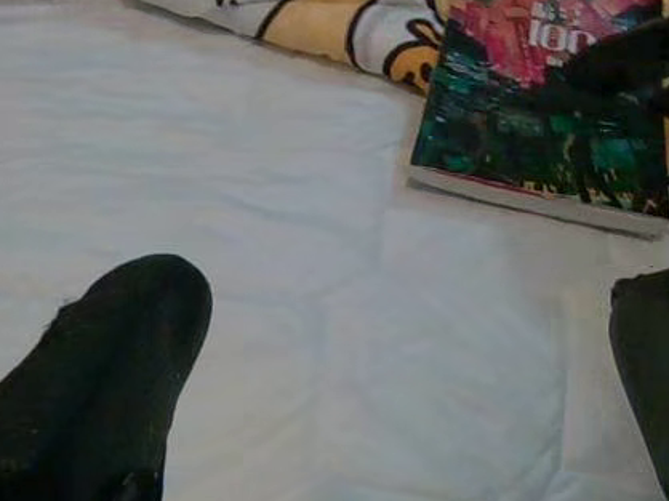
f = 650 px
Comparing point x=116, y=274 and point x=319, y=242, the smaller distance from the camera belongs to point x=116, y=274.
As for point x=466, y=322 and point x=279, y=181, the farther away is point x=279, y=181.
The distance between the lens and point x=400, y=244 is 34.2 centimeters.
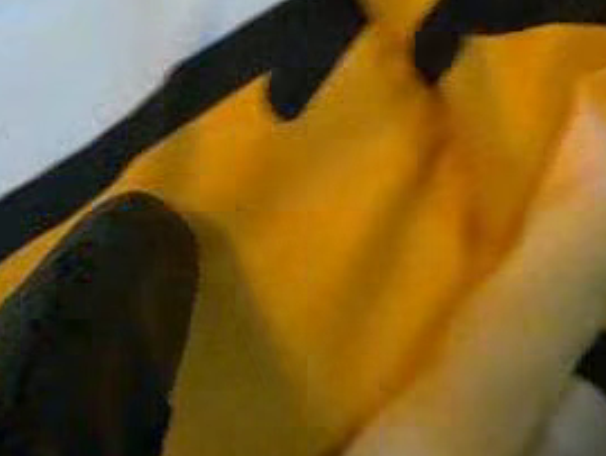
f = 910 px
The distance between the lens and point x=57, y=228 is 11.1 centimeters.
